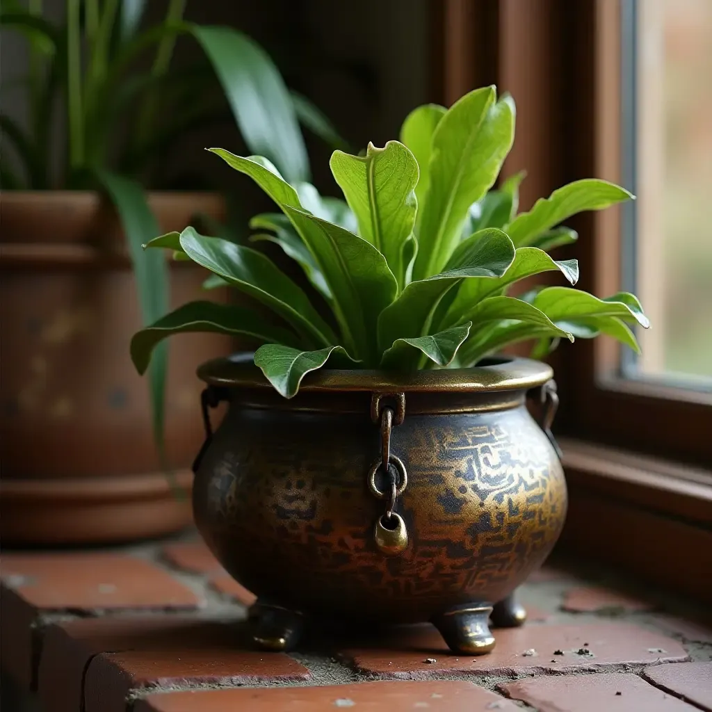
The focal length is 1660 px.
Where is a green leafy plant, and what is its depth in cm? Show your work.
Position in the image: (405, 258)
Edge pixels: (135, 339), (629, 197)
Apparent span = sqrt((629 - 135)^2 + (339 - 197)^2) = 514 px
True span ≈ 27.3 cm
Depth = focal length * true span / apparent span = 1660 * 27.3 / 514 = 88.2 cm
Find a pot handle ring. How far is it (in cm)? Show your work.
Position in the image: (205, 407)
Edge pixels: (196, 473), (215, 386)
Apparent span = sqrt((215 - 196)^2 + (473 - 386)^2) = 89 px
True span ≈ 5.0 cm
Depth = focal length * true span / apparent span = 1660 * 5.0 / 89 = 93.3 cm
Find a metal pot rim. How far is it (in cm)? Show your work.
Position in the image: (388, 382)
Edge pixels: (200, 376), (551, 376)
Apparent span = 551 - 200 = 351 px
True span ≈ 18.1 cm
Depth = focal length * true span / apparent span = 1660 * 18.1 / 351 = 85.6 cm
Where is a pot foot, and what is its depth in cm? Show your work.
Position in the image: (466, 628)
Edge pixels: (434, 617), (494, 640)
Apparent span = sqrt((494 - 434)^2 + (640 - 617)^2) = 64 px
True span ≈ 3.4 cm
Depth = focal length * true span / apparent span = 1660 * 3.4 / 64 = 88.2 cm
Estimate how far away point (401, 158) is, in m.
0.818
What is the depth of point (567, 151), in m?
1.201
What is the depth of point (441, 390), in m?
0.841
